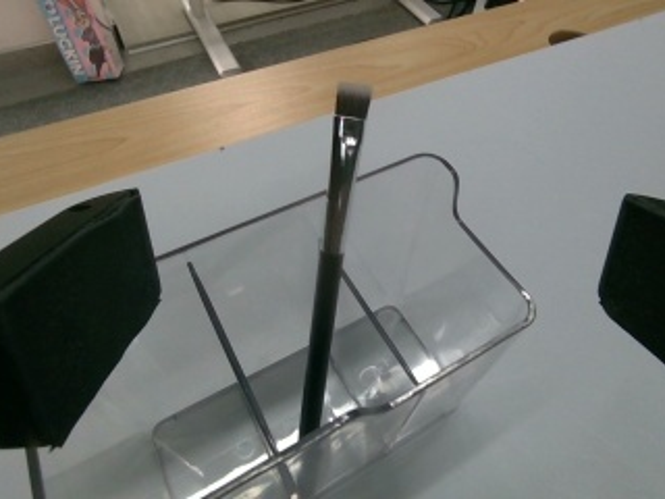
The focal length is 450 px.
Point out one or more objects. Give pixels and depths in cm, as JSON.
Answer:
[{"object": "organizer", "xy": [479, 258], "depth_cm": 14.4}, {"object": "makeup brush", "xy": [329, 271], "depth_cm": 13.8}]

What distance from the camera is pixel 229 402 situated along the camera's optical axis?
0.644 ft

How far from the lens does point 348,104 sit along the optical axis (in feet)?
0.405

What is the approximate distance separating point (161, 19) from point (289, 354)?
5.855 ft

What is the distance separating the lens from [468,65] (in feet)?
1.274

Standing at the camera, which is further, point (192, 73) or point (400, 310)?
point (192, 73)

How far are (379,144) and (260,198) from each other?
88 millimetres

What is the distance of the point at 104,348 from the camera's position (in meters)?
0.073

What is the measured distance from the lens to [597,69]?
0.355m

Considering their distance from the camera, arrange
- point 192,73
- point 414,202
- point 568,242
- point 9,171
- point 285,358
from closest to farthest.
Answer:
point 414,202, point 285,358, point 568,242, point 9,171, point 192,73

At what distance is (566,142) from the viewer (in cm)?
30.4

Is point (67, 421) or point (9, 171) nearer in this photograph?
point (67, 421)

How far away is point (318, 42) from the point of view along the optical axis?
158.9cm

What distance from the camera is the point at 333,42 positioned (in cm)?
159.2

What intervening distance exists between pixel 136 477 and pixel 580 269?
0.780 feet

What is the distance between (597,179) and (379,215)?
20.3 cm

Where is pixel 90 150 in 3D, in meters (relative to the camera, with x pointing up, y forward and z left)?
(0.069, 0.323, 0.169)

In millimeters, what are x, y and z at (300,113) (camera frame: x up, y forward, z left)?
(105, 351, 25)
